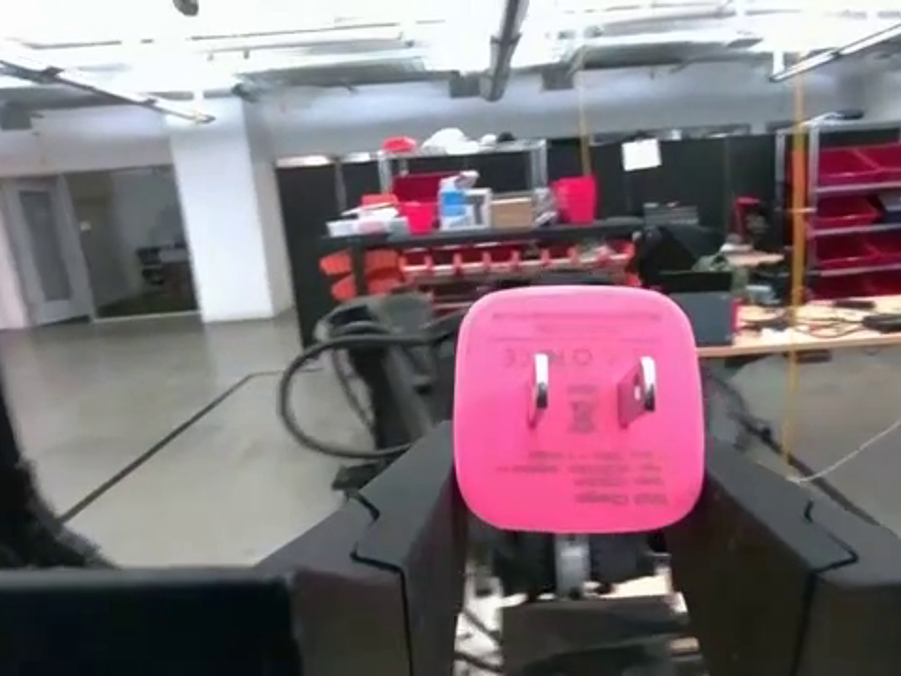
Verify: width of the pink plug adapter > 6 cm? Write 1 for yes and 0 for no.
0

